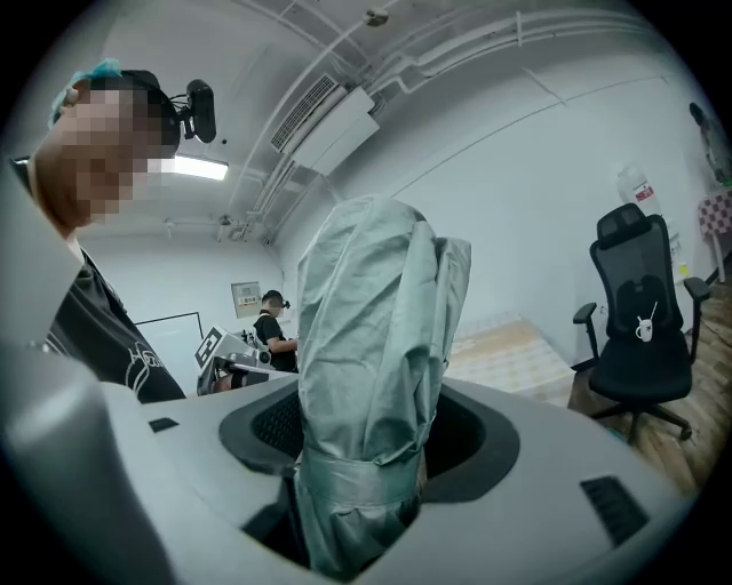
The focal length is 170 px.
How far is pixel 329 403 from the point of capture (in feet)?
0.228

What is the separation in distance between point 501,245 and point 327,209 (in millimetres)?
1945

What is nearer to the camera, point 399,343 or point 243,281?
point 399,343

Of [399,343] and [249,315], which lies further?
[249,315]

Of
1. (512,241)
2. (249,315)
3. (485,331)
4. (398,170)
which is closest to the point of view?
(485,331)

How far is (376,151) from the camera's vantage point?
5.273 ft

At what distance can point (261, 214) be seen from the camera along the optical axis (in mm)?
2262

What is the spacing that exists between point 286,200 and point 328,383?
289.1 cm

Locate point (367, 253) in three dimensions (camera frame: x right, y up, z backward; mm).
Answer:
(1, 18, -85)

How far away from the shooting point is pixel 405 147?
142.2 centimetres

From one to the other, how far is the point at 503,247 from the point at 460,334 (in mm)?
749

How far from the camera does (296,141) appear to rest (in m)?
1.309

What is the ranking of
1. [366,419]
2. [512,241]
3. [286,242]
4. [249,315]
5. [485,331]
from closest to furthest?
[366,419] < [485,331] < [512,241] < [249,315] < [286,242]

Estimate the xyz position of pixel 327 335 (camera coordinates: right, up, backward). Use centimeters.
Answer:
(-1.7, -2.1, -7.5)

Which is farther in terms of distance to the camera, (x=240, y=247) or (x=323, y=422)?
(x=240, y=247)

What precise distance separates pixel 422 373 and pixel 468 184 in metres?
1.650

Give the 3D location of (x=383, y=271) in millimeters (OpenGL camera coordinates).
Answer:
(9, 9, -83)

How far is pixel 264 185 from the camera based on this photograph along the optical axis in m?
1.877

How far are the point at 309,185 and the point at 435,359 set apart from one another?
2.606 meters

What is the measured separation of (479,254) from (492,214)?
1.101 ft

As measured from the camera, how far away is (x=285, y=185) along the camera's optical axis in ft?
6.612

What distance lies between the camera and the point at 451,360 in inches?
29.56

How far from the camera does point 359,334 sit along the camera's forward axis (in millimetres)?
77
